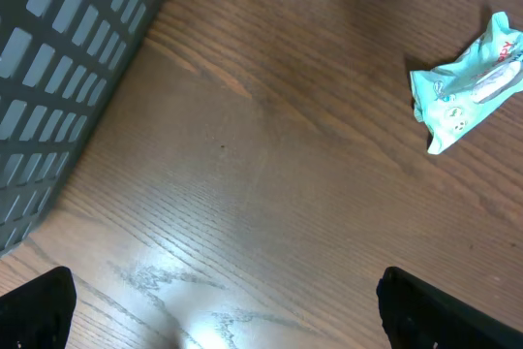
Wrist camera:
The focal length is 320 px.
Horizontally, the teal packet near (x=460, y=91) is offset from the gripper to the right.
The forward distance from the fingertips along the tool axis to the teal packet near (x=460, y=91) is 7.8 in.
